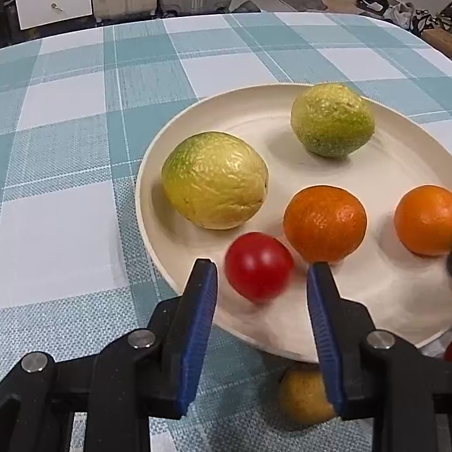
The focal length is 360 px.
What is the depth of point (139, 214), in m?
0.157
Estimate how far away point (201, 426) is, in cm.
11.7
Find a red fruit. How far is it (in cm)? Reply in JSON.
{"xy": [257, 263], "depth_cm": 13.7}
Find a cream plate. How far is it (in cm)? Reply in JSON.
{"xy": [410, 295], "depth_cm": 16.7}
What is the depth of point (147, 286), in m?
0.162
